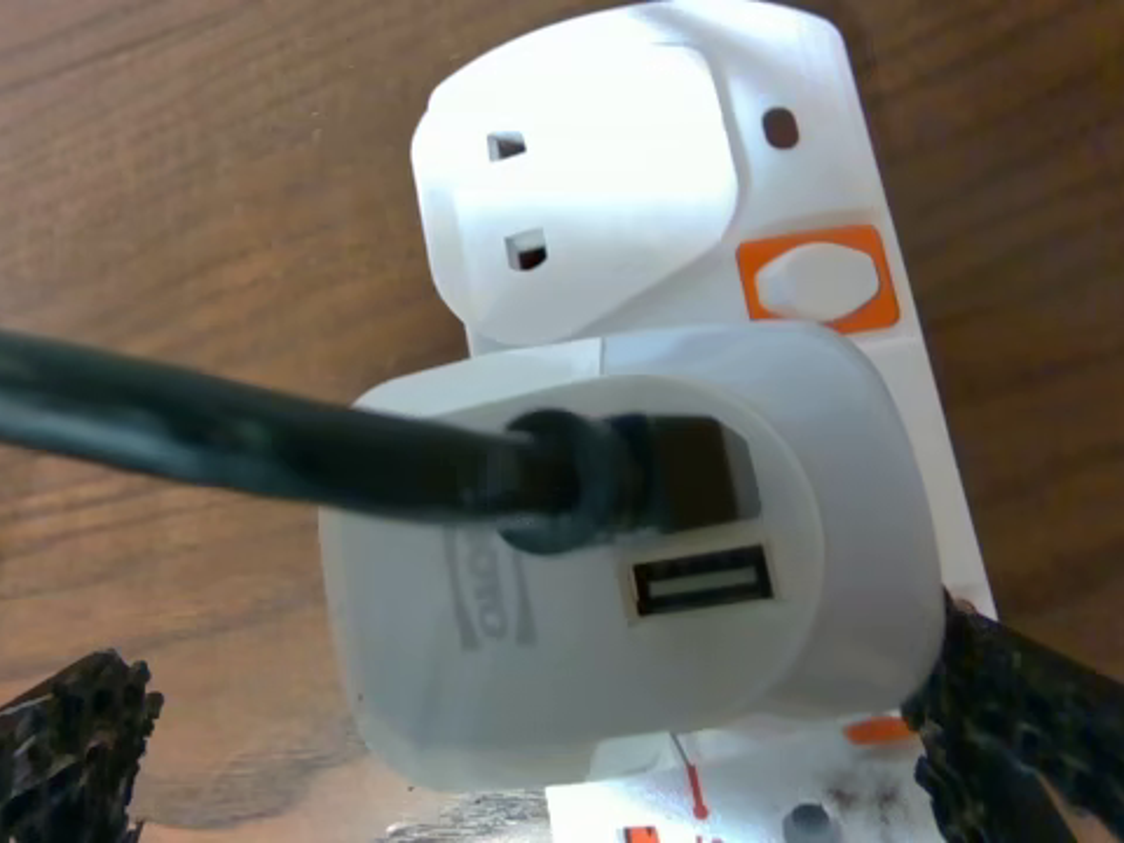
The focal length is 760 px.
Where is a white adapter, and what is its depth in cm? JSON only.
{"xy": [769, 612], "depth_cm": 7.4}
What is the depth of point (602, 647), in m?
0.078
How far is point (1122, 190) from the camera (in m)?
0.121
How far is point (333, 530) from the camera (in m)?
0.092
